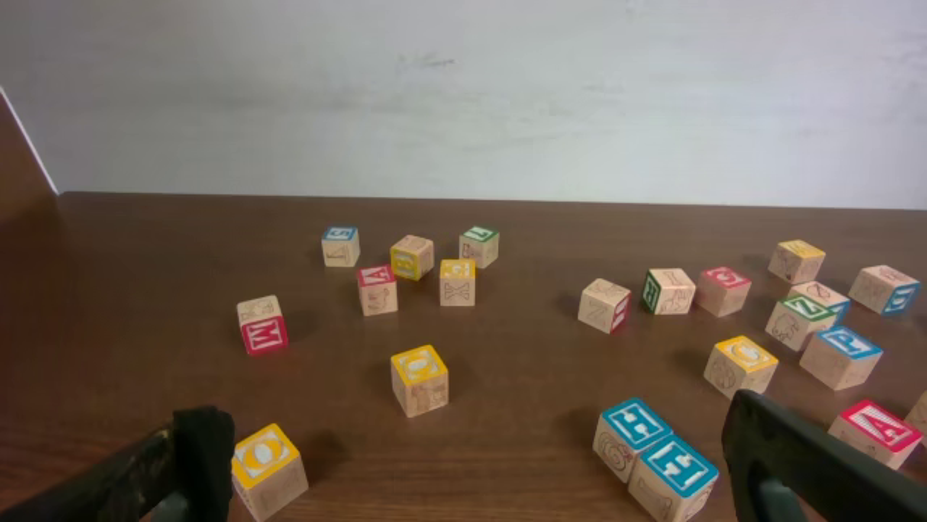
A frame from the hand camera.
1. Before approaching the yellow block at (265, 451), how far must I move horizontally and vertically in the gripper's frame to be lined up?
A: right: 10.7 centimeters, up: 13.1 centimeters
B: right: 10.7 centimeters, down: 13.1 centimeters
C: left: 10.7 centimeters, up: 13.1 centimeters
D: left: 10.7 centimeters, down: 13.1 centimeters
D: left: 10.7 centimeters, down: 13.1 centimeters
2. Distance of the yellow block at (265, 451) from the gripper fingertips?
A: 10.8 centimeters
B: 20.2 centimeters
B: 20.2 centimeters
